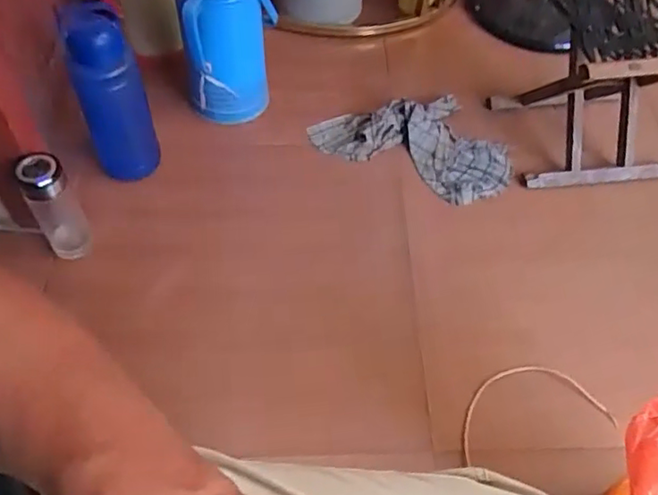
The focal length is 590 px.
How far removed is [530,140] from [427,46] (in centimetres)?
37.9

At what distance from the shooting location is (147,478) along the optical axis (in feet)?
0.84

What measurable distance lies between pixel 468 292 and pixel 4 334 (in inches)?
30.61

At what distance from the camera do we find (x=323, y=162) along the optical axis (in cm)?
114.7

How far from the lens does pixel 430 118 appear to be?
118.3 cm

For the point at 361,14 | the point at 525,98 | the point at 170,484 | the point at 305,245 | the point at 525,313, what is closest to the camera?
the point at 170,484

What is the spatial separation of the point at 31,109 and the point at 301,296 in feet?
1.91

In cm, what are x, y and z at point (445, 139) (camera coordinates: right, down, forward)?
(23.8, -22.0, 118.0)

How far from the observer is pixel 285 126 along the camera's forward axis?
3.947 ft

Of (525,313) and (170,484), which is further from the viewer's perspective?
(525,313)

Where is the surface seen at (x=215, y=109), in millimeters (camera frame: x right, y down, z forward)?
(-217, -264, 1135)

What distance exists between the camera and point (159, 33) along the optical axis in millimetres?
1188

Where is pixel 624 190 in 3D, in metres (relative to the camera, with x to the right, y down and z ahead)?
(0.574, -0.111, 1.112)

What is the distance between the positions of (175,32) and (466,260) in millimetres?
717

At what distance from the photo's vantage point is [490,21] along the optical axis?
143.1cm

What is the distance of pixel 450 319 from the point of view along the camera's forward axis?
36.73 inches

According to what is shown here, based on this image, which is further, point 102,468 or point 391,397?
point 391,397

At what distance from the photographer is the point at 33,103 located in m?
1.06

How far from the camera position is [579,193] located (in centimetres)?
110.5

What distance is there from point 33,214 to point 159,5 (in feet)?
1.54

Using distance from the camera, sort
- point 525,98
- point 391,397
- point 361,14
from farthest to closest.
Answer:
point 361,14, point 525,98, point 391,397

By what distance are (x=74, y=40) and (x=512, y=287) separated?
776 millimetres
